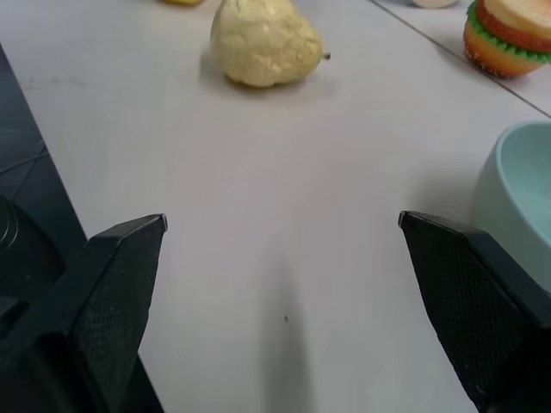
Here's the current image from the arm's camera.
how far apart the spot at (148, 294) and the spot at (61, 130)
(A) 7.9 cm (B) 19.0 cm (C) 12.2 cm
B

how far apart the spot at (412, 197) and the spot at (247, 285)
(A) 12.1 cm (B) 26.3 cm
A

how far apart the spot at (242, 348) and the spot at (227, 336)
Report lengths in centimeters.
0.9 cm

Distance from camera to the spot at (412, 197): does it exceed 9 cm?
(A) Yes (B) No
A

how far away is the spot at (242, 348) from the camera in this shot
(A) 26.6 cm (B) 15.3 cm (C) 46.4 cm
B

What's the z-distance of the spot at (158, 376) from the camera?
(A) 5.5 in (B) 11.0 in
A

